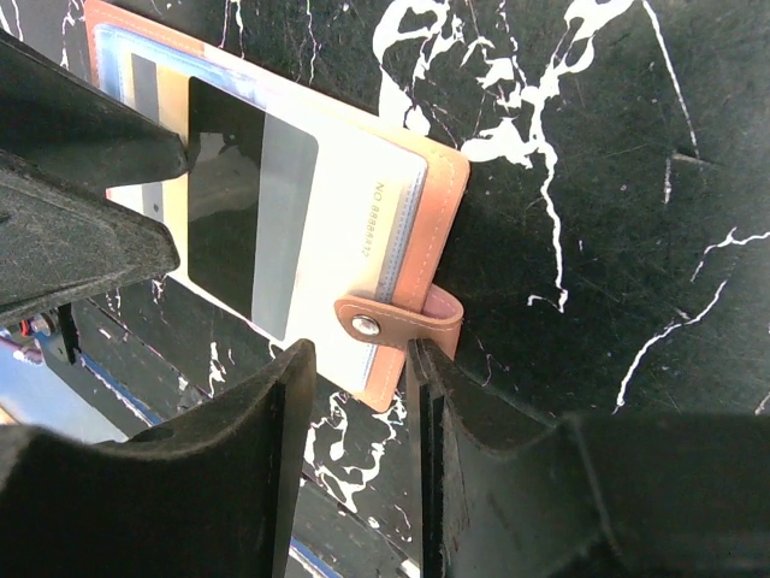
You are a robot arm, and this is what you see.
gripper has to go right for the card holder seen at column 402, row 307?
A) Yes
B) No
A) Yes
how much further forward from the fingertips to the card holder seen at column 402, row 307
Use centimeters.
1.0 centimeters.
